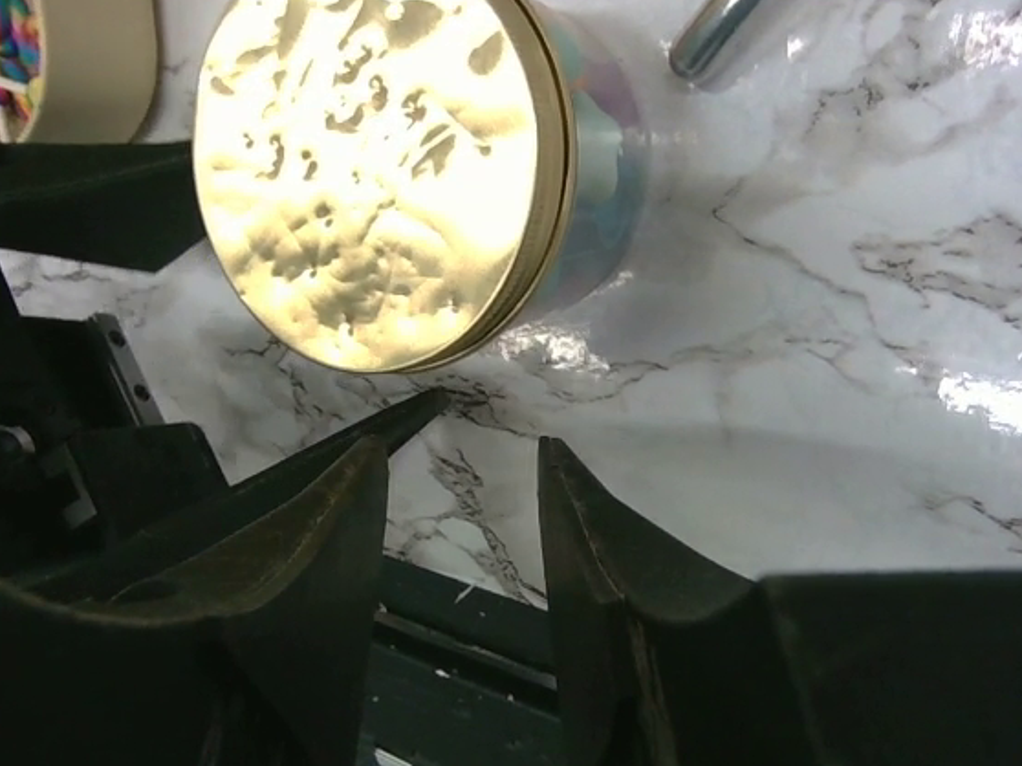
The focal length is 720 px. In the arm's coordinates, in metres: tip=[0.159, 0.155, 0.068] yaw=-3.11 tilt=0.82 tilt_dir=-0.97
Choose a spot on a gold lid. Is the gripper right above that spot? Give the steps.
Gold lid: at (385, 142)
Where the gripper would land: (570, 394)
Offset right in the picture ≈ -0.008 m
Offset up in the picture ≈ 0.062 m
Picture right, in the arm's axes = (cos(yaw), sin(yaw)) = (cos(-3.11), sin(-3.11)) = (-1.000, -0.032)
Picture up, in the arm's axes = (-sin(yaw), cos(yaw)) = (0.032, -1.000)
Move = offset right · picture right + offset up · picture up = -0.008 · (-1.000, -0.032) + 0.062 · (0.032, -1.000) = (0.010, -0.062) m
New position = tip + move = (0.159, 0.155) + (0.010, -0.062) = (0.169, 0.093) m
Length of the move = √(0.010² + (-0.062)²) = 0.063 m
Lined up (within 0.02 m)? 0.063 ≥ 0.02, so no
